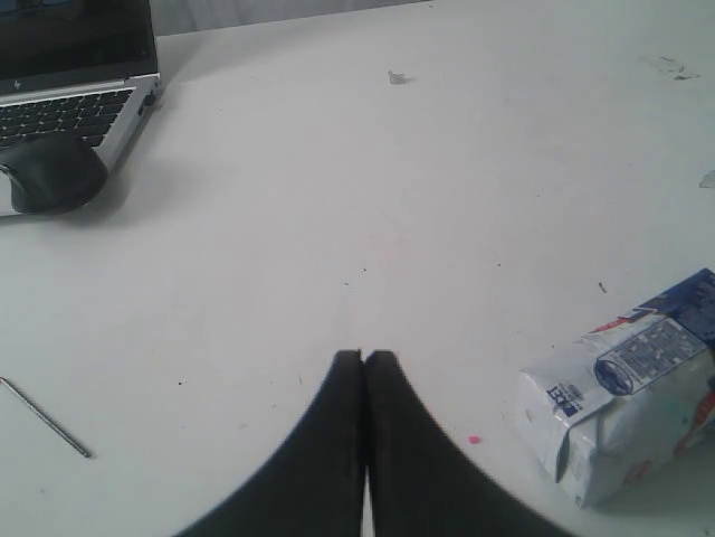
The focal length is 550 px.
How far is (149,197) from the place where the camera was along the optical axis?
1.410 ft

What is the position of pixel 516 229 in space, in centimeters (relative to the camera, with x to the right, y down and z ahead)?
(9.9, -0.8, 33.9)

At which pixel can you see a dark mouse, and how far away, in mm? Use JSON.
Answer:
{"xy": [49, 175], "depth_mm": 395}

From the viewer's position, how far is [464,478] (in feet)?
0.23

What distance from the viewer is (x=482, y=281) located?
1.019ft

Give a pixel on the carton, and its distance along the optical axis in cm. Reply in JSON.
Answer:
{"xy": [632, 396], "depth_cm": 19.0}

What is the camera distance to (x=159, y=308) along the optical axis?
0.33 metres

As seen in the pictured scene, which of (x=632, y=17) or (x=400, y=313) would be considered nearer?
(x=400, y=313)

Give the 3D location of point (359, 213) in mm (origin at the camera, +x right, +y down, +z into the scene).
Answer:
(2, -21, 376)

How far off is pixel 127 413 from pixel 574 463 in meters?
0.21

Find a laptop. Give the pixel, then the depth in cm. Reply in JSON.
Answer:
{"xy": [68, 79], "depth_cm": 56.0}

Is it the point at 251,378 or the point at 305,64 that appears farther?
the point at 305,64

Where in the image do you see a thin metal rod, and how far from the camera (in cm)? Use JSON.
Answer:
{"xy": [45, 417], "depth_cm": 28.4}

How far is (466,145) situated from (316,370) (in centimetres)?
22.4

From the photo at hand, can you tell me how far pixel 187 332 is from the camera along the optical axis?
1.032 feet

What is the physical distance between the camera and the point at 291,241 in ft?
1.19

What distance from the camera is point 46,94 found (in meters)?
0.56

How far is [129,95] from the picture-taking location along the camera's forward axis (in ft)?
1.73

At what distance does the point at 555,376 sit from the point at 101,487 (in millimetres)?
203

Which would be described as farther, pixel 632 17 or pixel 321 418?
pixel 632 17

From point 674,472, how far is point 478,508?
198mm
